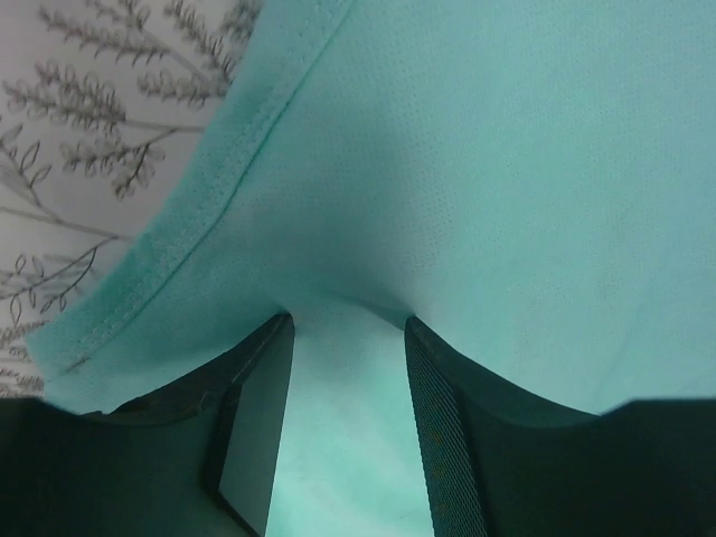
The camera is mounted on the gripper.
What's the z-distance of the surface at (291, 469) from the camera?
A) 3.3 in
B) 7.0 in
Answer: B
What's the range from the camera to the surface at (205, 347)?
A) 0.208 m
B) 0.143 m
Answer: B
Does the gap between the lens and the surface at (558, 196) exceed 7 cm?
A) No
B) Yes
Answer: B
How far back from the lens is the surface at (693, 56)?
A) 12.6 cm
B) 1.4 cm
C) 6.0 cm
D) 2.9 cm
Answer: A
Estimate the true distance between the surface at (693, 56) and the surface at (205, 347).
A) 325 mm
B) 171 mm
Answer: B
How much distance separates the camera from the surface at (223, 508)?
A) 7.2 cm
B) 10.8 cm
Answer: A
